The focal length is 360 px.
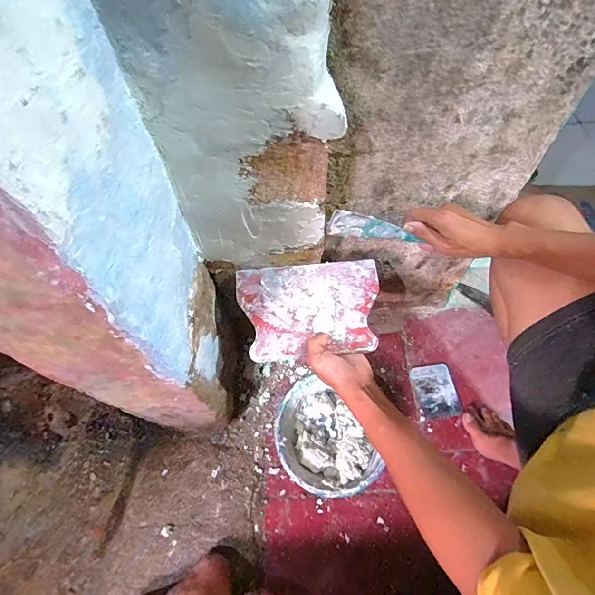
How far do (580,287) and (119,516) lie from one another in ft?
2.647

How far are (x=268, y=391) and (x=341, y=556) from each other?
11.75 inches

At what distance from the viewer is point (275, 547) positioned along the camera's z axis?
60.4 centimetres

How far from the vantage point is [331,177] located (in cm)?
46.8

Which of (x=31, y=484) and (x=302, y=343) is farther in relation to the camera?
(x=31, y=484)

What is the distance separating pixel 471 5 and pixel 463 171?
0.200 meters

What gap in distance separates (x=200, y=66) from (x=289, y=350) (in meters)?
0.346

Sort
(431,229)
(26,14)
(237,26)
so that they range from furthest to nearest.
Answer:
(431,229) > (237,26) > (26,14)

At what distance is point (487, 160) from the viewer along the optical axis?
0.458 meters

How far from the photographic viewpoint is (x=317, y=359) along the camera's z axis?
18.69 inches

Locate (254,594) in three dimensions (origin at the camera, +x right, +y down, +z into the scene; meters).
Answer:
(-0.067, 0.461, 0.575)

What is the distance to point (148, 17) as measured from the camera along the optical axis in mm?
257

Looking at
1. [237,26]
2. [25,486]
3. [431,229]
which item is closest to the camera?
[237,26]

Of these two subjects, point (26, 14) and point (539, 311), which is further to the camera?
point (539, 311)

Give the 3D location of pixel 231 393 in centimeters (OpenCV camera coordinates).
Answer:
(-13.0, 18.8, 72.0)

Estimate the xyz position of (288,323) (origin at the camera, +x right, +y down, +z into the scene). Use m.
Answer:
(-0.013, 0.037, 0.522)

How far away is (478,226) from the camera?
453 millimetres

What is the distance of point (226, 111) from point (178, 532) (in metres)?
0.650

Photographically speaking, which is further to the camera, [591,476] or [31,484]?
[31,484]

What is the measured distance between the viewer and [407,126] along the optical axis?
406 mm

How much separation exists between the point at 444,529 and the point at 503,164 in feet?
1.414

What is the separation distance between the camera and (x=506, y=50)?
340 millimetres

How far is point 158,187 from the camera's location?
0.344m
